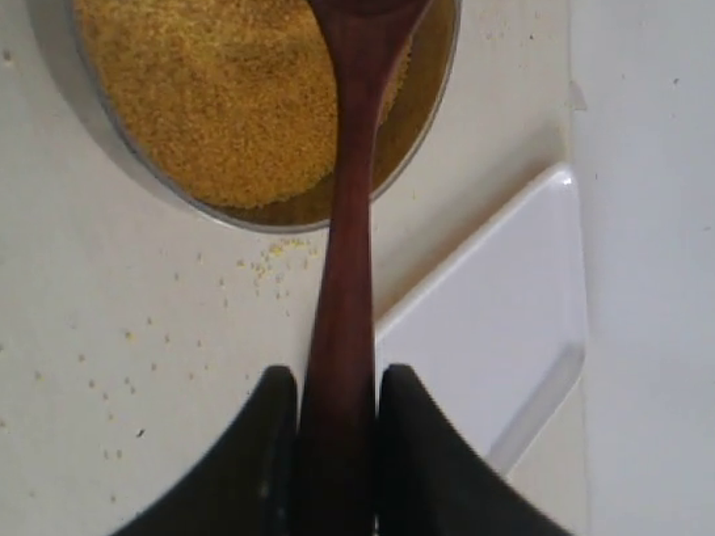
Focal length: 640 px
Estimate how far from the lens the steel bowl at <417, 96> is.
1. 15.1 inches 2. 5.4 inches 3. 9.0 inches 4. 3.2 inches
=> 3.
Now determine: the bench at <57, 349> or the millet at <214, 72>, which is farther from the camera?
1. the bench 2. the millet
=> 1.
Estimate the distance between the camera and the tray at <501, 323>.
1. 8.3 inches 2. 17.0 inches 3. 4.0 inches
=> 2.
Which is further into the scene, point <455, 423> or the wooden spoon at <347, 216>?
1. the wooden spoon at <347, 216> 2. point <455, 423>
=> 2.
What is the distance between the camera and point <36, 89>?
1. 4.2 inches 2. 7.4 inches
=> 2.
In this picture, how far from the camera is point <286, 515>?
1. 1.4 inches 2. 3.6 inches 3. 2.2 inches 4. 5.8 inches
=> 2.
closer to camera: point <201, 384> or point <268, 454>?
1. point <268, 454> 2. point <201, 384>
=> 1.
